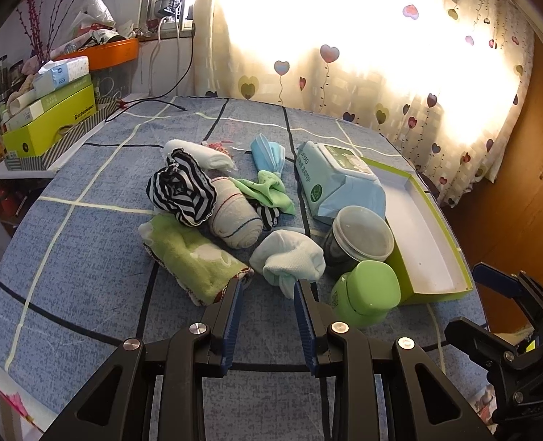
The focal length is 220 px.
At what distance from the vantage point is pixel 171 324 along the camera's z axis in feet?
0.54

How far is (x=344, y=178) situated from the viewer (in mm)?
254

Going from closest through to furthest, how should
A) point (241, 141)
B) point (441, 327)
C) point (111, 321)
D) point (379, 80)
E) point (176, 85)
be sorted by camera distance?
point (111, 321) < point (441, 327) < point (241, 141) < point (176, 85) < point (379, 80)

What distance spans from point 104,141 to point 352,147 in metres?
0.55

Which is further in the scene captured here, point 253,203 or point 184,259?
point 253,203

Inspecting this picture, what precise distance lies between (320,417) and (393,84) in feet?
2.82

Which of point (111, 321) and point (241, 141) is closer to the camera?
point (111, 321)

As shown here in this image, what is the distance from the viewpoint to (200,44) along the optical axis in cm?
44.0

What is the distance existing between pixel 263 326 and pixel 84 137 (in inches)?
20.96

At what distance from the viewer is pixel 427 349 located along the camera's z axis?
0.596 feet

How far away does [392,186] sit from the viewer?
41.1cm

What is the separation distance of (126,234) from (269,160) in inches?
8.57

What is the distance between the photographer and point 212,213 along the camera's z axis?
0.22 meters

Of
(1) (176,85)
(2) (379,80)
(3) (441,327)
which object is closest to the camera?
(3) (441,327)

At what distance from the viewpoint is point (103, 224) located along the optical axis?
217 mm

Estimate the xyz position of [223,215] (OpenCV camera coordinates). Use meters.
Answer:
(-0.046, -0.005, 0.214)

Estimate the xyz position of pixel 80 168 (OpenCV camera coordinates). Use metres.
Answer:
(-0.330, -0.096, 0.273)

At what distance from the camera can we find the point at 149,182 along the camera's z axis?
0.20 m

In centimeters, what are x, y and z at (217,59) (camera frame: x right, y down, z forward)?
(-15.0, -46.5, 50.5)

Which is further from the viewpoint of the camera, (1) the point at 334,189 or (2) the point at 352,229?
(1) the point at 334,189

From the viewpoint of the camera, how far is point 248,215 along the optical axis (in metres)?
0.22

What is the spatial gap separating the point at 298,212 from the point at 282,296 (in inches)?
4.84

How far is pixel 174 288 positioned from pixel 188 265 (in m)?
0.04
